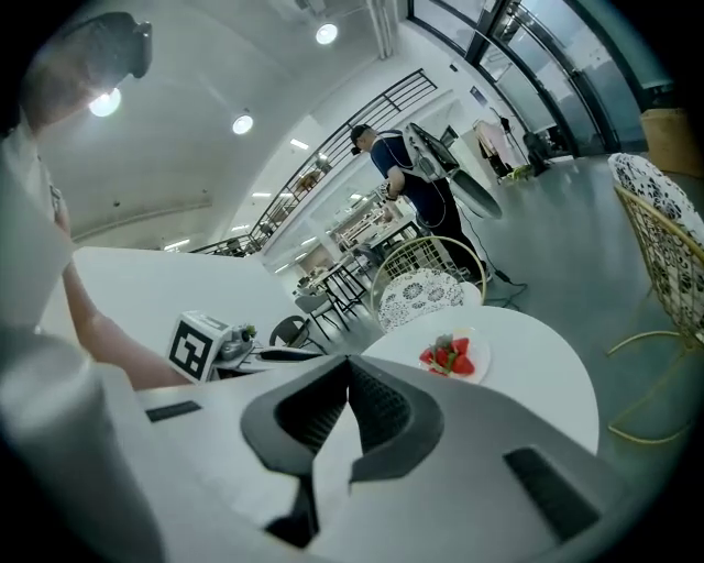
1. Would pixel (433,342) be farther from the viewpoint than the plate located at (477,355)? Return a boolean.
true
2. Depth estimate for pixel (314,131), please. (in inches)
approximately 150.2 inches
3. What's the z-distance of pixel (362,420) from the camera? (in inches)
approximately 3.2 inches
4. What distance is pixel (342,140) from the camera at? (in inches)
approximately 153.0 inches
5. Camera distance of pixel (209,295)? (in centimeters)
approximately 228.4 centimeters
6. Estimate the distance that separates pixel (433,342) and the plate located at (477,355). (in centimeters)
approximately 10.5 centimeters
